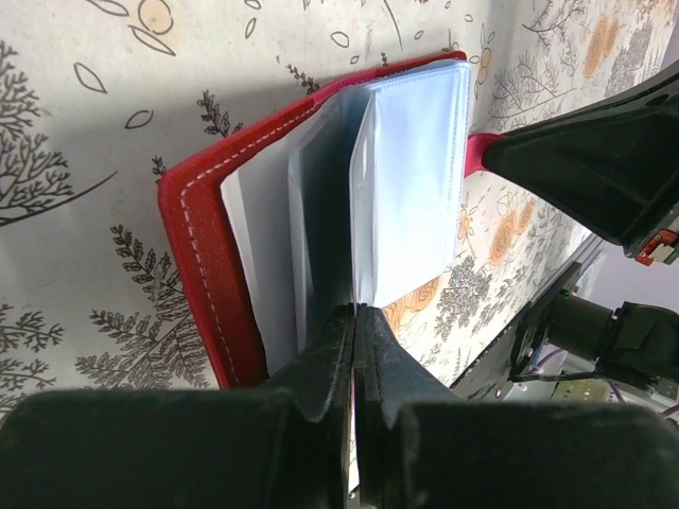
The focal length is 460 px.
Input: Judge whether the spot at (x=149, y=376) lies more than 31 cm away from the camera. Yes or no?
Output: no
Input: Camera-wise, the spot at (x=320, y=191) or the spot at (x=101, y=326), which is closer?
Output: the spot at (x=101, y=326)
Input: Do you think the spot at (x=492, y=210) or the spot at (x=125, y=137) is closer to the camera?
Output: the spot at (x=125, y=137)
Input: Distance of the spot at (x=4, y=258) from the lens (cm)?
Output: roughly 9.1 cm
